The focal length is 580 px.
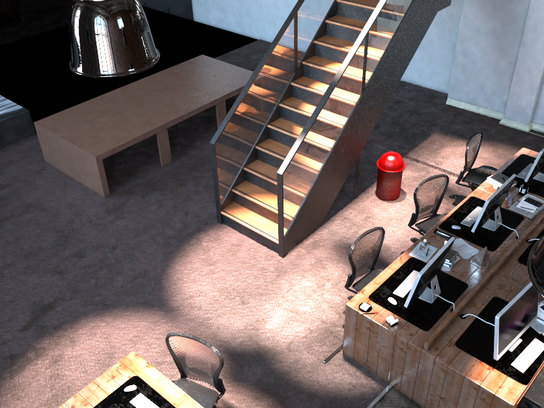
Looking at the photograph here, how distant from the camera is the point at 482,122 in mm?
10313

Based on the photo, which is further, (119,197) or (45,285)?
(119,197)

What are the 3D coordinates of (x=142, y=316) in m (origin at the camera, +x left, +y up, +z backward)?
(1.50, -1.30, -6.69)

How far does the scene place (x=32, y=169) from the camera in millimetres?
9382

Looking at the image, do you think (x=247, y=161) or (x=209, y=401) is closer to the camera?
(x=209, y=401)

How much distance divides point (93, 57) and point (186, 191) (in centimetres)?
608

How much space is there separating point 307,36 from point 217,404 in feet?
16.4

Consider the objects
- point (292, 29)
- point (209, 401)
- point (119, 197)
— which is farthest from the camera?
point (119, 197)

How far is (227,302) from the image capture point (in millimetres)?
6831

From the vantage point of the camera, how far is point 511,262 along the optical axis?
6189 mm

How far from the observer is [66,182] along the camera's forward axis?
9.04 metres

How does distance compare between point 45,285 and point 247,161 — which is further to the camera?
point 247,161

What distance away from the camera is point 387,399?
18.7ft

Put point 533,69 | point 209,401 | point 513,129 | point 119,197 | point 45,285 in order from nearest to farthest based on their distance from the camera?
point 209,401 < point 45,285 < point 119,197 < point 533,69 < point 513,129

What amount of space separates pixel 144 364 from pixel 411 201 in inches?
186

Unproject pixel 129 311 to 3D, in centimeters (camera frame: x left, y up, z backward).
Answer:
(165, -126, -675)

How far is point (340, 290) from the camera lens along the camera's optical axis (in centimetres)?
695

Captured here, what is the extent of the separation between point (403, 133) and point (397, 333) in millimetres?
5315

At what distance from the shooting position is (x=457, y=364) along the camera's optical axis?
5.13m

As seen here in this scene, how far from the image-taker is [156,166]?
368 inches

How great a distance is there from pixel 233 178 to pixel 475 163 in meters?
4.00

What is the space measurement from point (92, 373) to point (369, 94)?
4767mm

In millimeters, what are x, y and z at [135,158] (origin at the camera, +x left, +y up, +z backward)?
(2255, 761, -9584)
